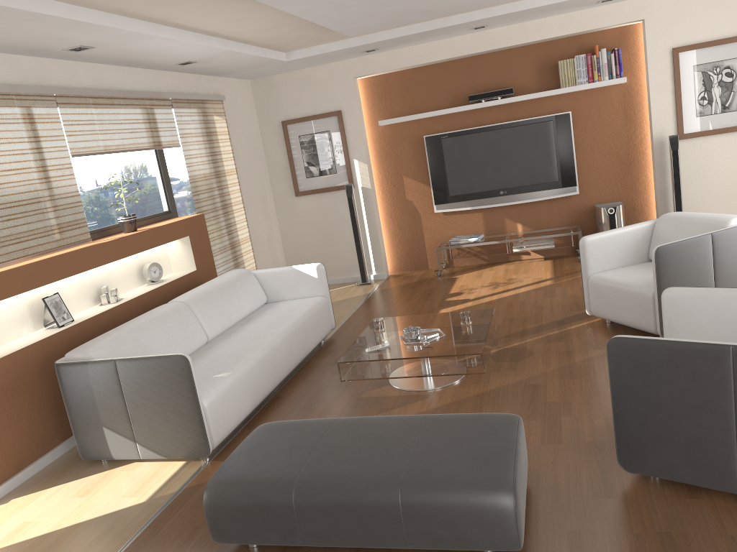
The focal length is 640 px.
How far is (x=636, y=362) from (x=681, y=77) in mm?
4762

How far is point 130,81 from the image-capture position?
526 centimetres

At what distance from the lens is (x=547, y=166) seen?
6.92 m

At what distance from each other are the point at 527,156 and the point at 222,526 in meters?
5.44

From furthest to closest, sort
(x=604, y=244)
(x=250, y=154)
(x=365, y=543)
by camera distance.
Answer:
(x=250, y=154), (x=604, y=244), (x=365, y=543)

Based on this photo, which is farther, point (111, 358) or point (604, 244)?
point (604, 244)

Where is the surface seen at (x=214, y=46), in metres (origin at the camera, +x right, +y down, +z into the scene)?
(-1.21, -1.81, 5.02)

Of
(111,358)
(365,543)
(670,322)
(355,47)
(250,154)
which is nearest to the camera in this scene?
(365,543)

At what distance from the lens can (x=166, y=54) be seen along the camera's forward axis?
196 inches

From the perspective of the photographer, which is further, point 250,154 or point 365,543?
point 250,154

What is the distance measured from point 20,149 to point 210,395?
2.06 m

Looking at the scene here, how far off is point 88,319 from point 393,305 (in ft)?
9.43

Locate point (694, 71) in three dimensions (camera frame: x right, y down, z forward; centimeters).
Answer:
(317, -199, 619)

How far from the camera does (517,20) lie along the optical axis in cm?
630

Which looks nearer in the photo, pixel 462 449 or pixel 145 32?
pixel 462 449

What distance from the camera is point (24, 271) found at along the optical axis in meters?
3.90

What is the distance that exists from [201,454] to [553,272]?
4.20m

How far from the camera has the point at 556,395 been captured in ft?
12.1

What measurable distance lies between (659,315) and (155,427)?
3145 millimetres

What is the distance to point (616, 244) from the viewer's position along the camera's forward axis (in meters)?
4.75

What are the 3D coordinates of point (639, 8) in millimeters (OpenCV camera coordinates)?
(2628, -2600, 6191)

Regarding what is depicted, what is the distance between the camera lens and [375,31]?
6.07 metres

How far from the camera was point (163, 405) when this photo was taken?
11.5 ft
